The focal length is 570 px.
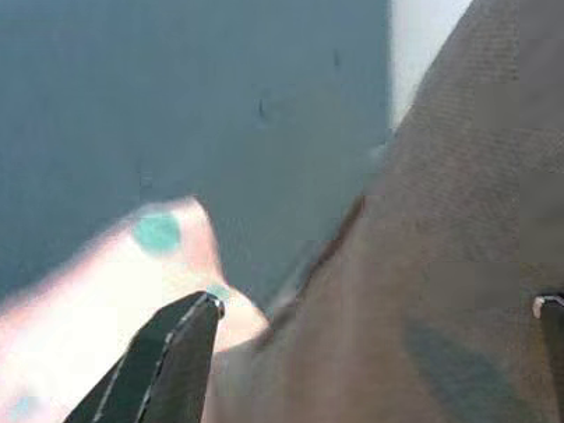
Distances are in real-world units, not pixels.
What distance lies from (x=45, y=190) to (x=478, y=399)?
416 mm

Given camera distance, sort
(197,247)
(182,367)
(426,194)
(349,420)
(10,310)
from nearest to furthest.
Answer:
(182,367), (426,194), (349,420), (10,310), (197,247)

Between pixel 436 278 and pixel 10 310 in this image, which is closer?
pixel 436 278

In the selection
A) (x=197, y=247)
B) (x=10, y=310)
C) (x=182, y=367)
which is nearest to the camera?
(x=182, y=367)

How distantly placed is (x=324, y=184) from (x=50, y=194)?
18.35 inches

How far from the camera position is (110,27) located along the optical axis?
490 mm

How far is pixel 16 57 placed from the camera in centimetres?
43.2

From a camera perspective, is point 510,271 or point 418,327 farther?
point 418,327

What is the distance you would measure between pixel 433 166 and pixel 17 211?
404mm

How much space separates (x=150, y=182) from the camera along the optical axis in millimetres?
550

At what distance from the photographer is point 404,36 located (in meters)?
0.96

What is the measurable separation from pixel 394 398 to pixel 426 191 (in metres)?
0.06

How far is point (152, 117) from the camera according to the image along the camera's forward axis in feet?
1.77

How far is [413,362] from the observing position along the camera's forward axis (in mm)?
133

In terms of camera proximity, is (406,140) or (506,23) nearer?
(506,23)

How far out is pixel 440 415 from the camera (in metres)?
0.13

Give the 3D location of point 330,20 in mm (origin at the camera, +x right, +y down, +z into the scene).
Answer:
(69, -272, 818)

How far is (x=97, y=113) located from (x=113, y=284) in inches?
6.54

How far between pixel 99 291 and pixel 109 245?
0.136ft

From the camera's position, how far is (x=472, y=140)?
0.350 ft

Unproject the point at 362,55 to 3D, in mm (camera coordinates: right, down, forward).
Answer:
(125, -243, 886)

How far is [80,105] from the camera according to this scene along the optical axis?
1.566 feet

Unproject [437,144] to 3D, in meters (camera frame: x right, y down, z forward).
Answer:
(0.032, -0.014, 0.116)
